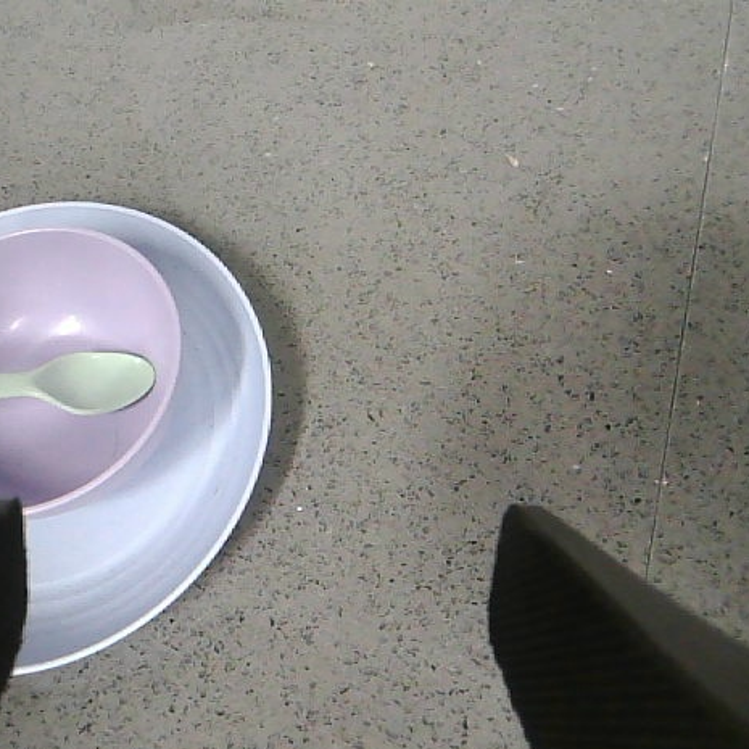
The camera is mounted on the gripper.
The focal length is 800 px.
Cropping away the half of the image with the spoon @ (86, 382), which half would be kept, left or right?
Answer: Right
If the gripper was sweeping rightward in the camera view to line up with the spoon @ (86, 382) and stopped now, which describes its error, overshot or stopped short?
Answer: Overshot
Facing the same way as the lens, would the plate @ (111, 556) be off to your right or left?
Answer: Left
